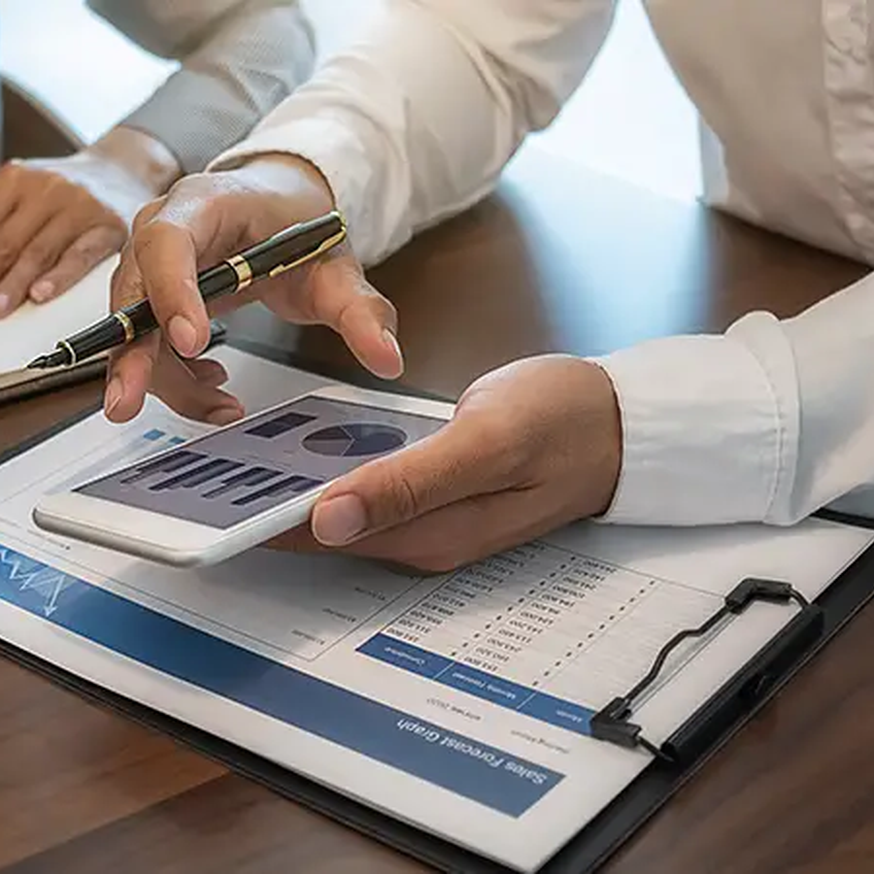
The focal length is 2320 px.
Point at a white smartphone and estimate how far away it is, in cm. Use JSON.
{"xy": [239, 476], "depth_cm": 73.7}
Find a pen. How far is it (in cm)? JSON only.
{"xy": [208, 286], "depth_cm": 80.9}
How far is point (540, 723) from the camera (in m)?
0.675
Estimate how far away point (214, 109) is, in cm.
109.9
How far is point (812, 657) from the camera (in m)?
0.702
